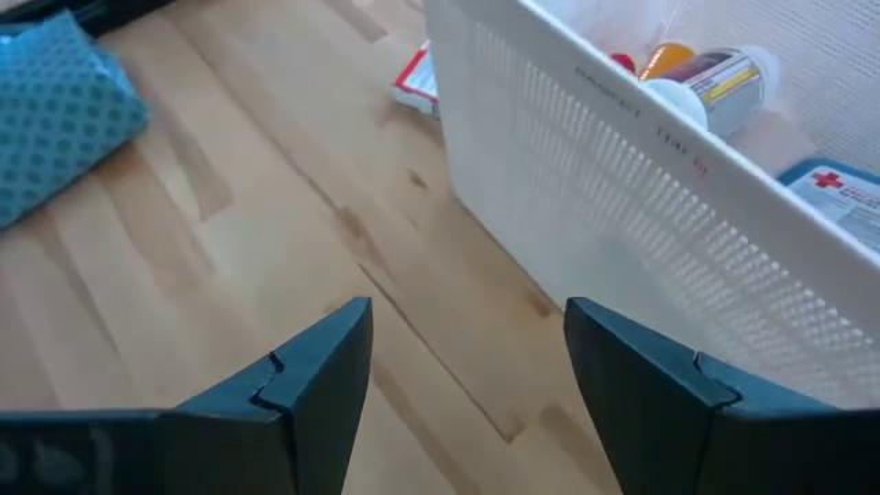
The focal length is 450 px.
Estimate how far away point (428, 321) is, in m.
0.325
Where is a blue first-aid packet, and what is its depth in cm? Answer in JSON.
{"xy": [74, 112], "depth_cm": 37.3}
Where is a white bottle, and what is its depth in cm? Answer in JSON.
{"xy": [719, 88], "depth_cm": 29.6}
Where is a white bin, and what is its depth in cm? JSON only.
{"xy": [640, 219], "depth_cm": 18.1}
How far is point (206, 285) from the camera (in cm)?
34.3
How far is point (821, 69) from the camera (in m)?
0.335
